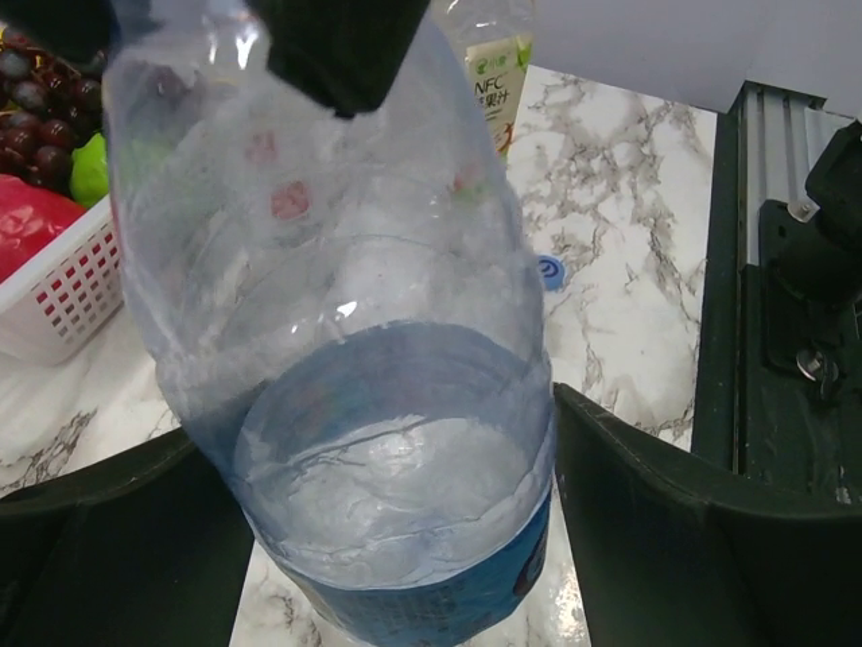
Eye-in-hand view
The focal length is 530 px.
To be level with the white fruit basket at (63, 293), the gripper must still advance 135 millimeters.
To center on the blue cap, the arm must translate right.
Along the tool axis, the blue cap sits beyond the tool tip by 230 millimeters.
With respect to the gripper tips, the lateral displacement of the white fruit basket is 215 millimeters left.
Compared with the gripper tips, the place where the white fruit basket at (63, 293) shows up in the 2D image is higher.
